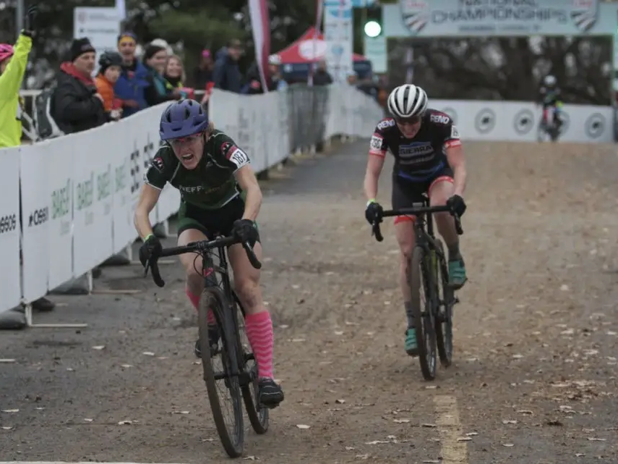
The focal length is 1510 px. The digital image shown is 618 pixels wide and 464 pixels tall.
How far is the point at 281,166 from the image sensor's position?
2876 cm

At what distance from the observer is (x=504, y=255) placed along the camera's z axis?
52.6 feet

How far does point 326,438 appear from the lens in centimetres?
785

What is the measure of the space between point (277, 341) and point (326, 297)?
83.7 inches

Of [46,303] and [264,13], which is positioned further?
[264,13]

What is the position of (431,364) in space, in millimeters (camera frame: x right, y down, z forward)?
(776, 841, 9616)

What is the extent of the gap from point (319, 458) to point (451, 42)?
69.5 metres

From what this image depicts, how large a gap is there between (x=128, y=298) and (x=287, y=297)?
1.44 meters

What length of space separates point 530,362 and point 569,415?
1851 mm

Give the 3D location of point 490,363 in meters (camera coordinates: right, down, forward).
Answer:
(1.23, 0.89, 10.25)

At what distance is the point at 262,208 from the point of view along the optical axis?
21.4 meters

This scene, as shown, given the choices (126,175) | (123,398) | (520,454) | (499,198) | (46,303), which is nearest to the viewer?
(520,454)

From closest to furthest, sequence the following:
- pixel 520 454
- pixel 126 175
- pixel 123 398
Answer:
1. pixel 520 454
2. pixel 123 398
3. pixel 126 175

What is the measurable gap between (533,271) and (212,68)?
10369 millimetres

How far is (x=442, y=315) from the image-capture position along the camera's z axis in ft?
32.4

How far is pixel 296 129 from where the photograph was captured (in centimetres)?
3038

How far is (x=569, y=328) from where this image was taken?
1164 centimetres

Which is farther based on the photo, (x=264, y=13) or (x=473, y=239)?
(x=264, y=13)

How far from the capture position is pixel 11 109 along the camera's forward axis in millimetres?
12609

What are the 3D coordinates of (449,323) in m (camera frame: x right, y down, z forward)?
(0.94, 0.61, 10.14)

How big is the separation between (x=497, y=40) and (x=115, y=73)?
196ft

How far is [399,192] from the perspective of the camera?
10.2 m

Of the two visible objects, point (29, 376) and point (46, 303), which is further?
point (46, 303)
